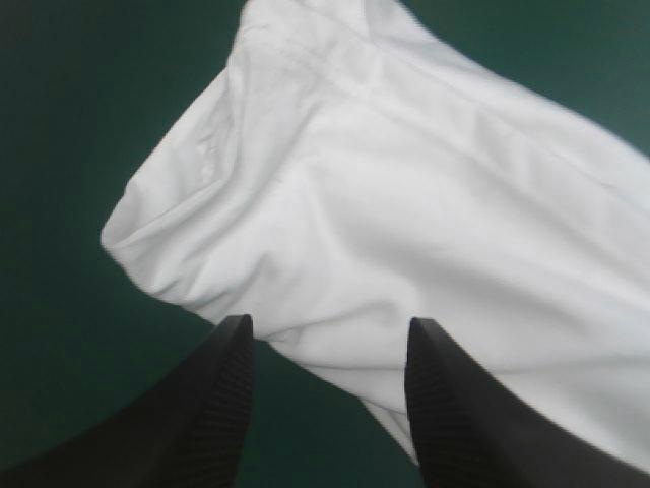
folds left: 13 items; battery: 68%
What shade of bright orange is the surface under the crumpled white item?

The surface isn't orange; it is dark green.

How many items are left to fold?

13 items

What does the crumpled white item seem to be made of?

Soft fabric

What depth would a depth sensor at the camera report for the T-shirt @ column 407, row 193 (cm)?

23.0 centimetres

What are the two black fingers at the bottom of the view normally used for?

Gripping and picking things up

